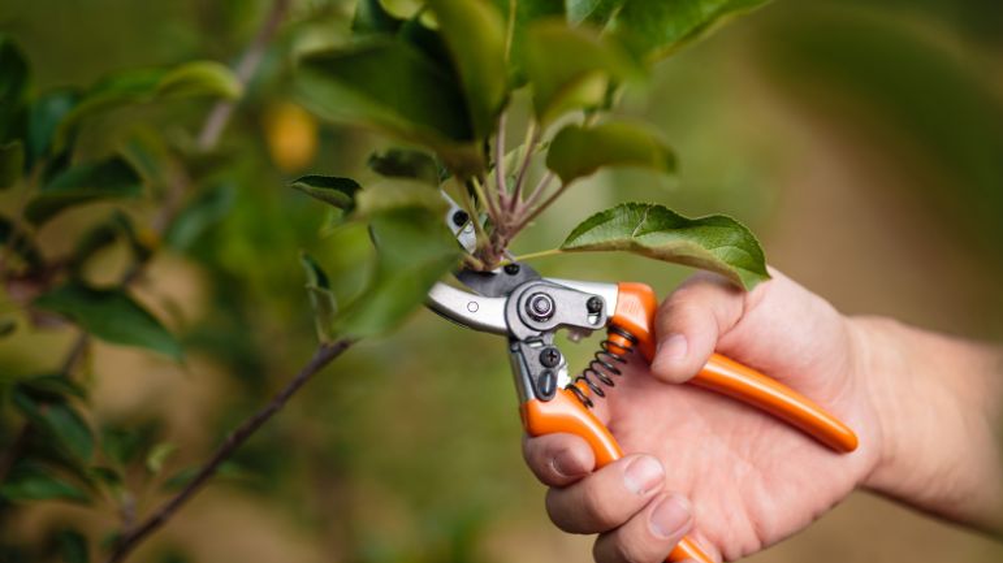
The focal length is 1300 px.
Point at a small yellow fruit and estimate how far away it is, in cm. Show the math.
Location: (290, 135)
Endpoints: (281, 102), (299, 169)
Apparent size = √((299 - 281)² + (169 - 102)²) = 69 px
Physical size ≈ 4.1 cm
Depth = focal length · physical size / apparent size = 1300 · 4.1 / 69 = 77.2 cm
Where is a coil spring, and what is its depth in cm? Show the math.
Location: (604, 367)
Endpoints: (579, 399), (628, 333)
Apparent size = √((628 - 579)² + (399 - 333)²) = 82 px
Physical size ≈ 3.2 cm
Depth = focal length · physical size / apparent size = 1300 · 3.2 / 82 = 50.7 cm
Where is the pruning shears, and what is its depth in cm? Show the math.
Location: (626, 334)
Endpoints: (458, 272), (844, 451)
Apparent size = √((844 - 458)² + (451 - 272)²) = 425 px
Physical size ≈ 15.7 cm
Depth = focal length · physical size / apparent size = 1300 · 15.7 / 425 = 48.0 cm
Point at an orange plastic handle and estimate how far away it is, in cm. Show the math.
Location: (733, 373)
Endpoints: (615, 306), (855, 446)
Apparent size = √((855 - 615)² + (446 - 306)²) = 278 px
Physical size ≈ 10.9 cm
Depth = focal length · physical size / apparent size = 1300 · 10.9 / 278 = 51.0 cm
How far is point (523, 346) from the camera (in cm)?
47.4
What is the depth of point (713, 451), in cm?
57.9
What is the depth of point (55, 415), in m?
0.497
